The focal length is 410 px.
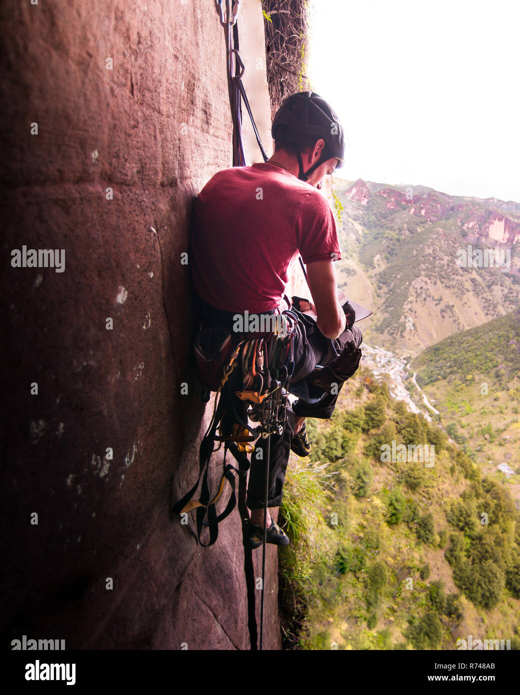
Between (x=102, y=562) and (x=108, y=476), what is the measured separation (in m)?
0.33

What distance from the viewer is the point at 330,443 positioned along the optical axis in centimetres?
846

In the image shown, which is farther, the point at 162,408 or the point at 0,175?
the point at 162,408

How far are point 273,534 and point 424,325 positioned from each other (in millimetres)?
39115

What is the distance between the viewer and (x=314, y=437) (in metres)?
8.14

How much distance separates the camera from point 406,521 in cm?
882

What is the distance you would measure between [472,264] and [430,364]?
21.7 m

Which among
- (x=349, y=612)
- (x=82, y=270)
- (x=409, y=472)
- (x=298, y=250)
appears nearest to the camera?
(x=82, y=270)

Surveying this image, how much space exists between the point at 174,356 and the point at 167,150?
3.03 ft

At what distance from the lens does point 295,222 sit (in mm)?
1765

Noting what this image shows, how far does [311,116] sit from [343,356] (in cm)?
128

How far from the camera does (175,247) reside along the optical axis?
189 cm

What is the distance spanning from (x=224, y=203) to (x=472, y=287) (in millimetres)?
45482

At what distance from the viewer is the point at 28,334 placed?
42.6 inches

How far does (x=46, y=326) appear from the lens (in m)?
1.13

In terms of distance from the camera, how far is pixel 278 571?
4.76 meters

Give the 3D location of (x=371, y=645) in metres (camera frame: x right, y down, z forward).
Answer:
(1.68, 4.51, 6.18)

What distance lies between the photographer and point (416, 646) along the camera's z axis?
7320mm

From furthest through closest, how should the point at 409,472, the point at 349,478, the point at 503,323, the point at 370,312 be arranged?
the point at 503,323 → the point at 409,472 → the point at 349,478 → the point at 370,312

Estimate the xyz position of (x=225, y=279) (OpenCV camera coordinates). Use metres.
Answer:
(-0.17, -0.33, 1.97)

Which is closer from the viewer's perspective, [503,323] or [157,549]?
[157,549]

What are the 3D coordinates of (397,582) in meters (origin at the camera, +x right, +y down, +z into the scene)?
(2.54, 4.36, 7.58)

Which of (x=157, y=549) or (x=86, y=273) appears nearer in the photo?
(x=86, y=273)
